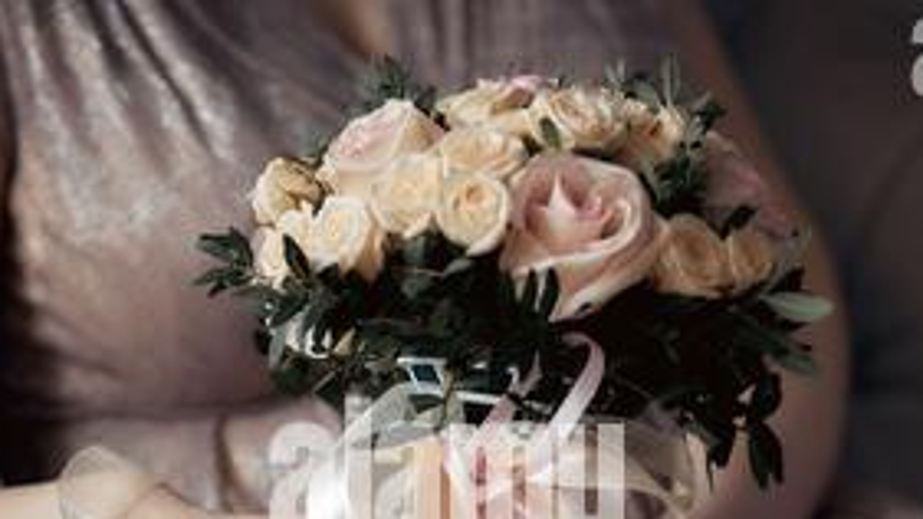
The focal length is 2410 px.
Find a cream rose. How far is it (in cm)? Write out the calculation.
Pixel: (583, 231)
Edge pixels: (523, 172), (635, 284)
Size in the image = sqrt((635 - 523)^2 + (284 - 172)^2) = 158 px
True size: about 6.0 cm
Depth = focal length * true size / size in the image = 2410 * 6.0 / 158 = 91.5 cm
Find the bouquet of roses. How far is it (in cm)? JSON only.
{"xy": [527, 339], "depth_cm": 92.7}
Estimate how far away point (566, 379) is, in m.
0.967
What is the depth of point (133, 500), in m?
1.027
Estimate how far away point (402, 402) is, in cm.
97.6
